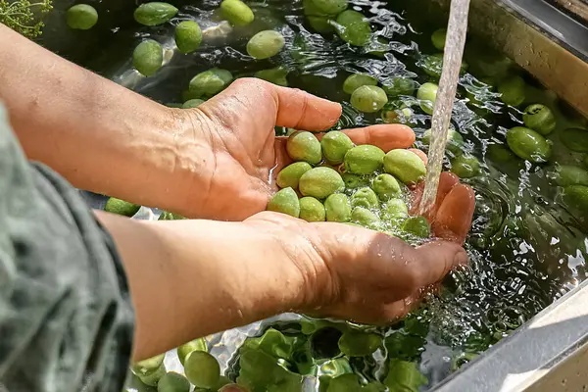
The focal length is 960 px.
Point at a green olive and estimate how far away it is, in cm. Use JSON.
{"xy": [528, 144], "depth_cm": 56.4}
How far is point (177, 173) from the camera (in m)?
0.527
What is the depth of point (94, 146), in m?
0.503
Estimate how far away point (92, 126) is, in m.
0.501
